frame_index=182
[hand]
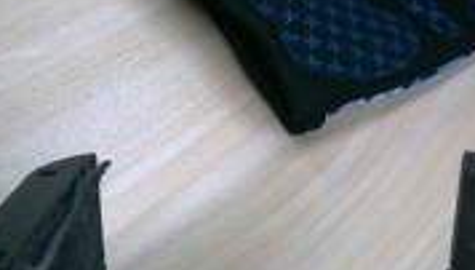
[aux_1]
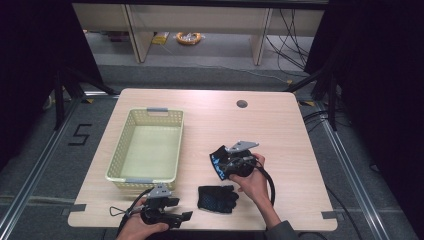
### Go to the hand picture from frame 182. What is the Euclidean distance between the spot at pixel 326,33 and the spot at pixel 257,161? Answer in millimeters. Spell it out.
Forty-three millimetres.

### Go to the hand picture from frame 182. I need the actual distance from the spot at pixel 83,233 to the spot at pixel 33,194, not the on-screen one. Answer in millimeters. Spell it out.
Ten millimetres.

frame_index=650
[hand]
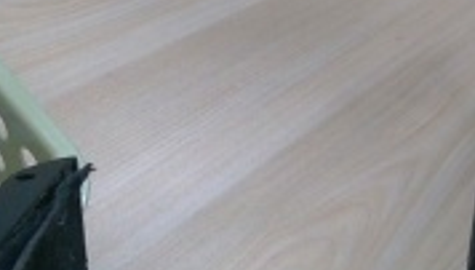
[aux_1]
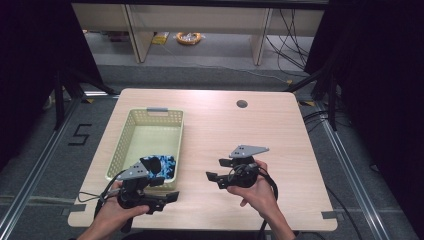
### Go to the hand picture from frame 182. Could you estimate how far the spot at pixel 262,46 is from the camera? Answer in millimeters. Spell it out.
One hundred fifty-two millimetres.

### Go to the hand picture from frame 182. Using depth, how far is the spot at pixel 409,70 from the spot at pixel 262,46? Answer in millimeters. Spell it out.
Forty-five millimetres.

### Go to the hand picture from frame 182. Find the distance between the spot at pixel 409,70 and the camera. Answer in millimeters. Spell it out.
One hundred sixty-seven millimetres.

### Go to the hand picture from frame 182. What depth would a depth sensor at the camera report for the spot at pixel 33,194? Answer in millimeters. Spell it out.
Eighty-two millimetres.

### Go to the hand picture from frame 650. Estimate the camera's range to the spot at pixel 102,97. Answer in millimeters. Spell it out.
Two hundred sixty-five millimetres.

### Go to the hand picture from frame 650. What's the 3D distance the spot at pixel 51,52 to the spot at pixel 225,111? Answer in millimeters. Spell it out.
Eighty-six millimetres.

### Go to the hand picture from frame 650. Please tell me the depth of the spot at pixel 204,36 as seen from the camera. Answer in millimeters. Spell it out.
Three hundred twelve millimetres.

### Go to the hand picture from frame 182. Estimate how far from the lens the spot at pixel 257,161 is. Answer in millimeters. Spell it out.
One hundred forty-five millimetres.

